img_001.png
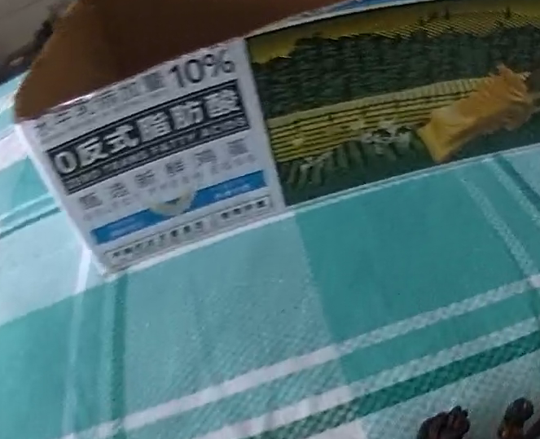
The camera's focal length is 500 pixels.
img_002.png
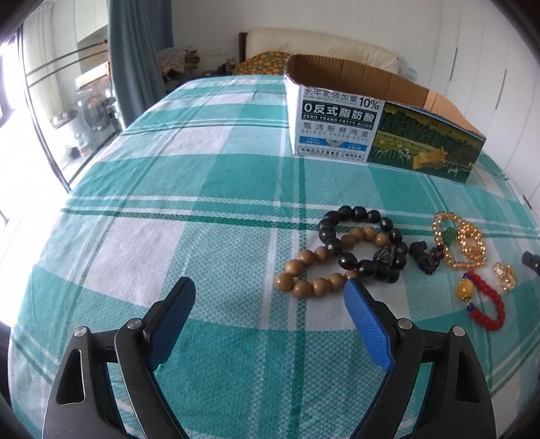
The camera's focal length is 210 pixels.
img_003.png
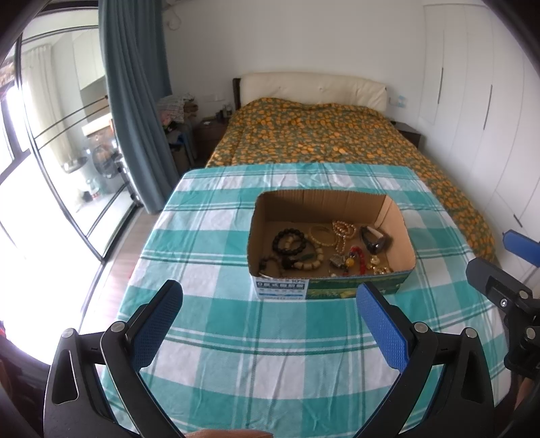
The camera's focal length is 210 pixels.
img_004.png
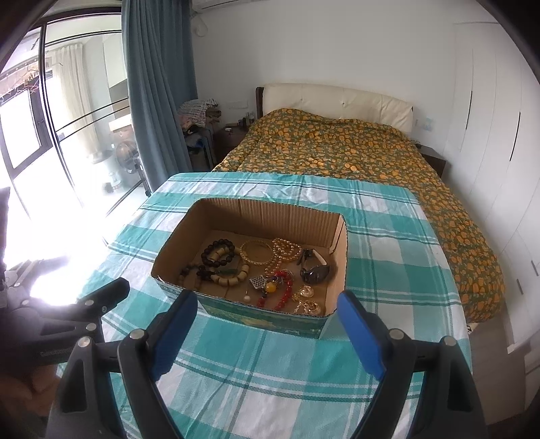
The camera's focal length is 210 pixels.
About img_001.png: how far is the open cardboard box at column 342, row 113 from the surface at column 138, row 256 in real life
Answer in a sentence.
The open cardboard box at column 342, row 113 lies at a distance from the surface at column 138, row 256 of about 102 mm.
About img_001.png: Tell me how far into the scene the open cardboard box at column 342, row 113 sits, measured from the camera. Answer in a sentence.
Seen from the camera, the open cardboard box at column 342, row 113 lies at a depth of 189 mm.
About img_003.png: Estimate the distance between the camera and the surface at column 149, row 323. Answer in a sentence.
From where the picture was taken, the surface at column 149, row 323 is about 71 mm away.
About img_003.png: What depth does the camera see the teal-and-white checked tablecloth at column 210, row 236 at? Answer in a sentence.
From where the picture was taken, the teal-and-white checked tablecloth at column 210, row 236 is about 472 mm away.
